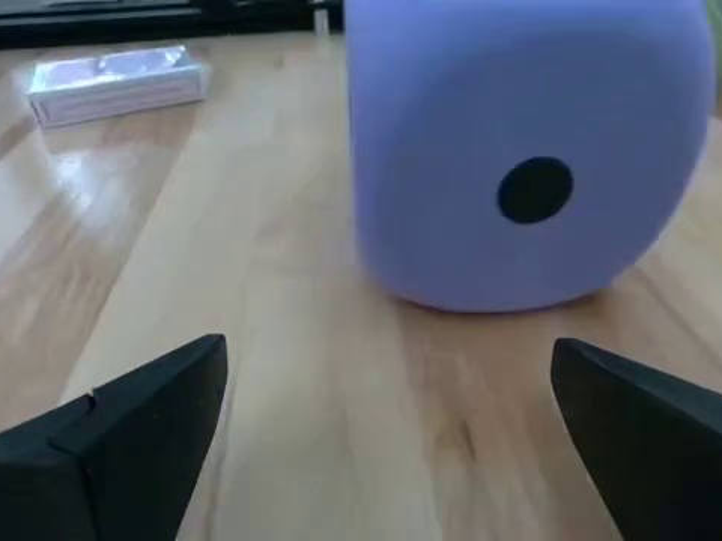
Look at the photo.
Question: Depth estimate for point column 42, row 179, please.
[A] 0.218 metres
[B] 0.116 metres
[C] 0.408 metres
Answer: A

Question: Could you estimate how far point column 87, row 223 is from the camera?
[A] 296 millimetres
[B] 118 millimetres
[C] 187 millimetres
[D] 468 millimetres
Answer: C

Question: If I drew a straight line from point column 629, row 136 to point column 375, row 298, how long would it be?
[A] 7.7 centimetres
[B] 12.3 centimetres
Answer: A

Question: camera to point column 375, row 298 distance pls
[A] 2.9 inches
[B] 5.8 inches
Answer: B

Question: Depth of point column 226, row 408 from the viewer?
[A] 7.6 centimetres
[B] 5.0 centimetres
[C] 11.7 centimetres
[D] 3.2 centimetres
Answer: C

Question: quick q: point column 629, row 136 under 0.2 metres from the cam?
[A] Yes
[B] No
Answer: A

